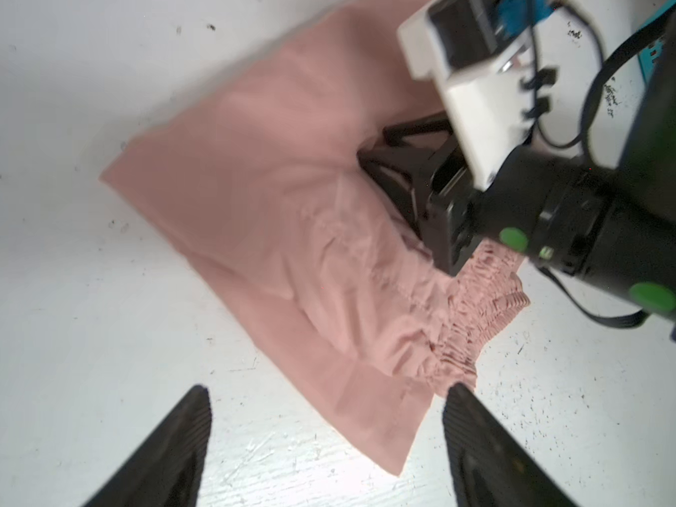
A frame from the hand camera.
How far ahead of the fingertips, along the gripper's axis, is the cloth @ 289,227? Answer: About 13.8 centimetres.
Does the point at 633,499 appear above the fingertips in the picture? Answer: No.
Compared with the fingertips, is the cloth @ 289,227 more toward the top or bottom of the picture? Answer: Top.
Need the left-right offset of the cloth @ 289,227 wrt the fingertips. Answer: Left 2.2 centimetres.
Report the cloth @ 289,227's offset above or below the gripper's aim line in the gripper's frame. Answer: Down 2.6 centimetres.
